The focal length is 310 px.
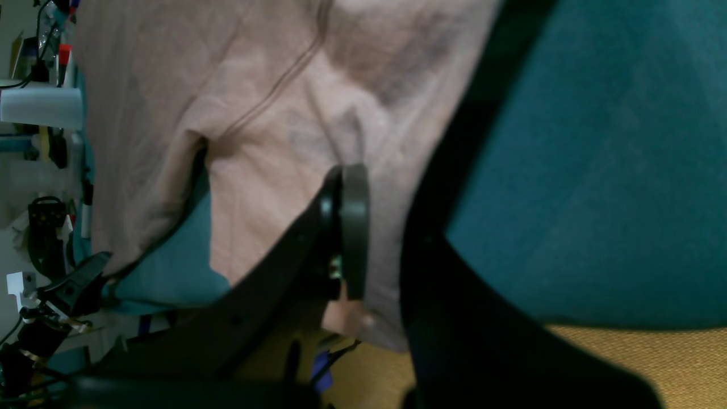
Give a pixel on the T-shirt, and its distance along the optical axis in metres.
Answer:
[255,113], 0.156 metres

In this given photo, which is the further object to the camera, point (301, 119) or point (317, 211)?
point (301, 119)

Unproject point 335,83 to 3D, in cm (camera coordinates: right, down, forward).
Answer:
(-1.1, -4.7, 11.9)

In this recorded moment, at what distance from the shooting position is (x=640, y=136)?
0.068 meters

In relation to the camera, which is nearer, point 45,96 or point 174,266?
point 174,266

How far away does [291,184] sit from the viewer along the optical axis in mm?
152

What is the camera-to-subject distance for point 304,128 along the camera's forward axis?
141 millimetres

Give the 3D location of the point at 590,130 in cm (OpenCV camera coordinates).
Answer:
(5.5, -1.8, 7.5)

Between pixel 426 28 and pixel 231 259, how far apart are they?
0.166m

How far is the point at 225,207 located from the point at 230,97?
0.065 metres

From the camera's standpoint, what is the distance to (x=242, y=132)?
6.42 inches

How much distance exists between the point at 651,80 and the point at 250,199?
0.166 metres

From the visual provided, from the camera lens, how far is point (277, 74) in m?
0.145

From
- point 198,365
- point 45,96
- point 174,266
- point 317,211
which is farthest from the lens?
point 45,96

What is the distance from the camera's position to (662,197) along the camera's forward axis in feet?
0.220

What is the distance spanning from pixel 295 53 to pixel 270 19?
1.00 inches

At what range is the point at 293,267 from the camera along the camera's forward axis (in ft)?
0.235

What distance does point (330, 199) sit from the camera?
0.092m
